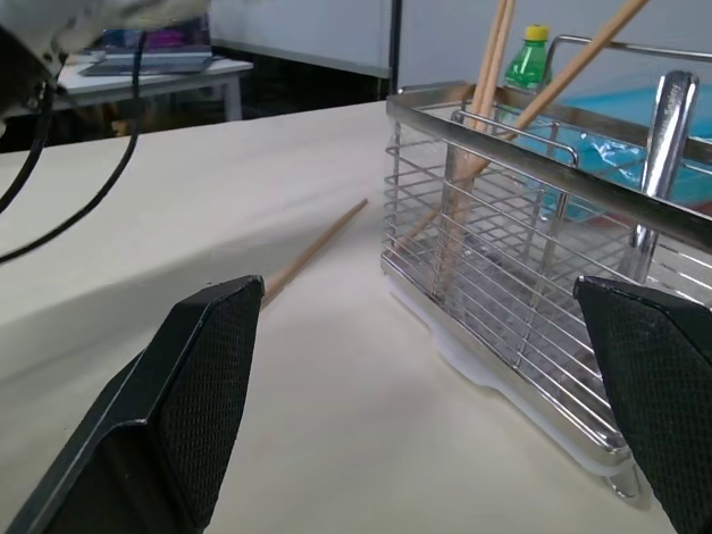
Q: distance between the point at (212, 468) and the point at (384, 343) (mm)?
234 mm.
Next: the point at (410, 358) or the point at (574, 470), which is closer to the camera?
The point at (574, 470).
Where along the depth axis is the point at (212, 468), counting from the camera (mm)?
71 mm.
Checking: how far is the point at (318, 205) from my camera right now (mm)?
487 mm.
